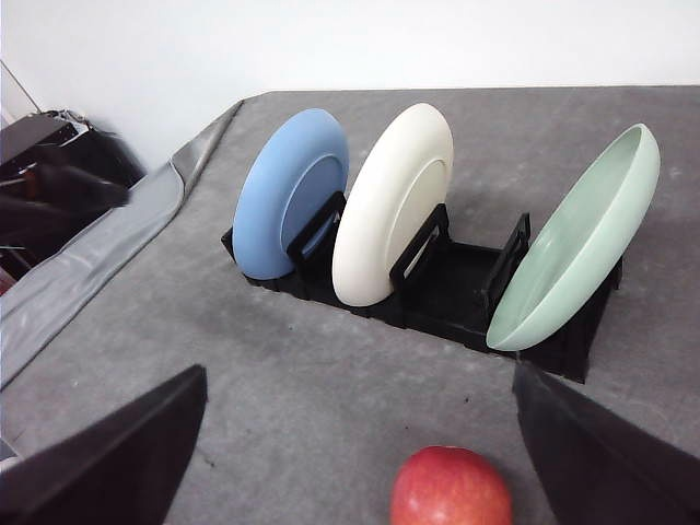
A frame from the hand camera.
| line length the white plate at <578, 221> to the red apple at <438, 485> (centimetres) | 25.7 |
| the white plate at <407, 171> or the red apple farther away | white plate |
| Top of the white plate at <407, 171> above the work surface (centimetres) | 18.6 |
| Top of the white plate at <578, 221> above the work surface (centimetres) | 17.8 |
